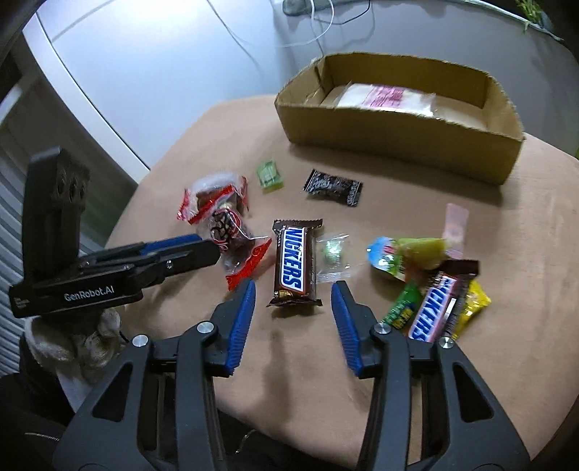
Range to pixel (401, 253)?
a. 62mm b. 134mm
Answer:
b.
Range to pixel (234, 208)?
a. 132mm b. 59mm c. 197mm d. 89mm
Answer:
c.
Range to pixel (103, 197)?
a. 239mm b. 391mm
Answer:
b.
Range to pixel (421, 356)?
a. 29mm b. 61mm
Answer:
b.
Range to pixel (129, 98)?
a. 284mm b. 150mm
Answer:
a.
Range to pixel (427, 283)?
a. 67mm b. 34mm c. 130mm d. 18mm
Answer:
c.
